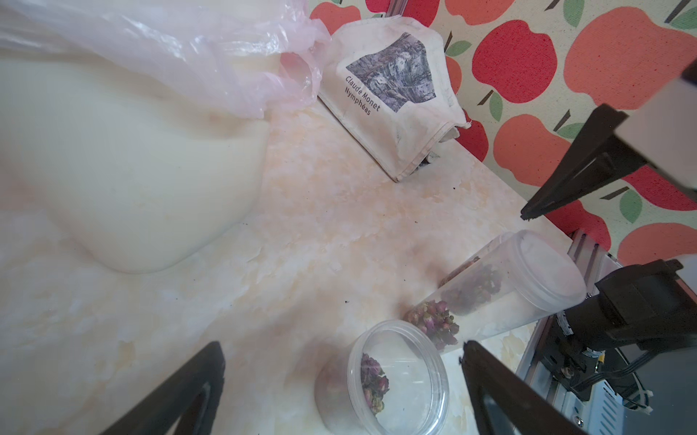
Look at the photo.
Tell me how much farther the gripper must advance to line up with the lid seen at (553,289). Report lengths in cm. ~7.1 centimetres.
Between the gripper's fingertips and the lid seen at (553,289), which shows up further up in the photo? The lid seen at (553,289).
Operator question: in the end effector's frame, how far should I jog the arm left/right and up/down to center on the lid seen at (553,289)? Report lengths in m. Right 0.151 metres, down 0.037 metres.
